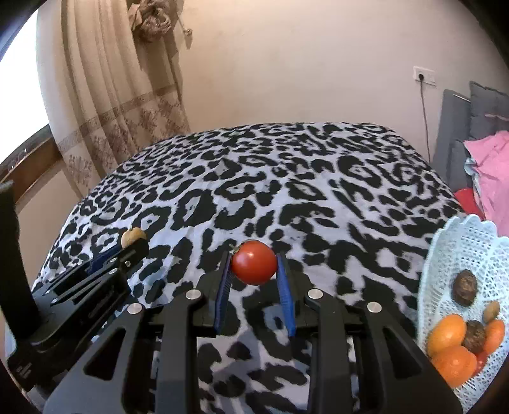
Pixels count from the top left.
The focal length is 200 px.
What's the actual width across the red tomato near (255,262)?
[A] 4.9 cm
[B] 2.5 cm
B
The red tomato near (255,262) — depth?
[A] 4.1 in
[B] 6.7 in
A
